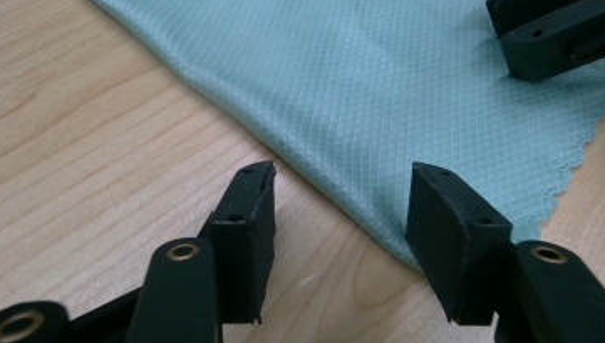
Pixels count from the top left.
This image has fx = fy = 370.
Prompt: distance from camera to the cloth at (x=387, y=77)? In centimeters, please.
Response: 14 cm

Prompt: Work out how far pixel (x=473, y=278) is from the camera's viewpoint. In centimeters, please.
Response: 7 cm

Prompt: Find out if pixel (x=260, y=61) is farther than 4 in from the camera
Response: yes

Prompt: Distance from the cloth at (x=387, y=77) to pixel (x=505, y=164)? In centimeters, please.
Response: 5 cm

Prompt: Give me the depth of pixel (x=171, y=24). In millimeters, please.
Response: 148 mm

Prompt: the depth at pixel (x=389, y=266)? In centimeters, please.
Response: 11 cm

